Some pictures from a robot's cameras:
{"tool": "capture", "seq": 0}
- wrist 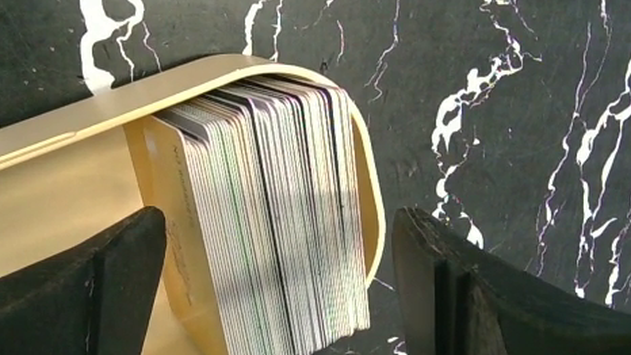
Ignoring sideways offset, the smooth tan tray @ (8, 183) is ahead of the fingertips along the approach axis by 2.0 centimeters.
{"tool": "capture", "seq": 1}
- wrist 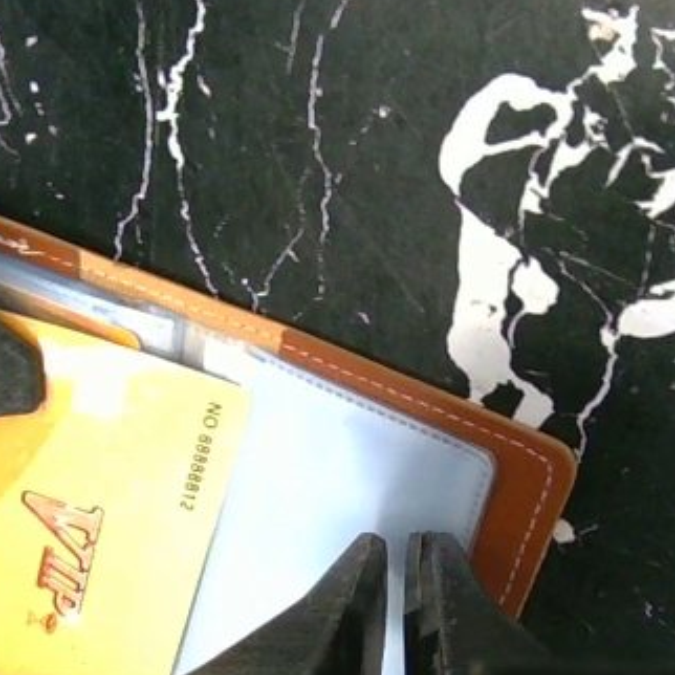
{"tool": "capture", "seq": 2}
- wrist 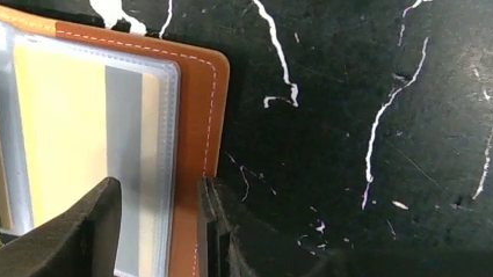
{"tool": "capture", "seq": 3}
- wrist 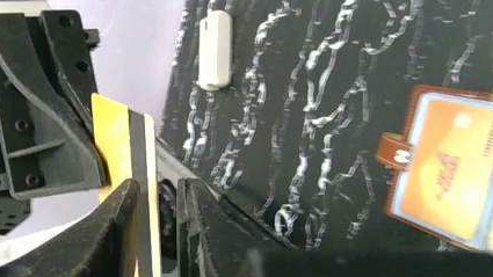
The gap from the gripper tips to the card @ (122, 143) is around 3.0 centimeters.
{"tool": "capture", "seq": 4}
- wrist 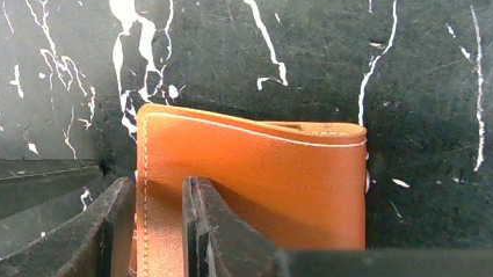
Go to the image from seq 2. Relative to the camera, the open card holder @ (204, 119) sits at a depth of 14.0 centimeters.
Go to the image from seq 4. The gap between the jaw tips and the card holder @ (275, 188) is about 3.9 centimeters.
